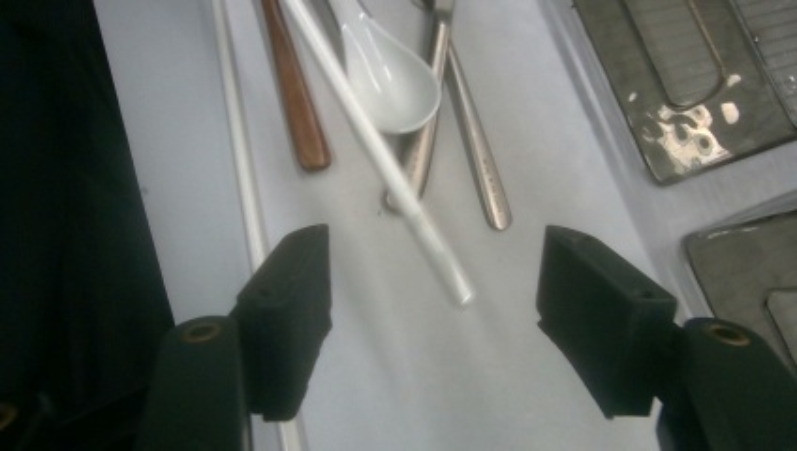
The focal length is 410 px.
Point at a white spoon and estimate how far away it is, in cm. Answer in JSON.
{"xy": [391, 77], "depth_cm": 20.5}
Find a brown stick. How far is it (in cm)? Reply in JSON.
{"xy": [311, 149], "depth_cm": 19.5}
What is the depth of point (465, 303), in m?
0.20
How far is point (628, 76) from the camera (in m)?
0.25
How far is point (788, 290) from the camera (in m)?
0.19
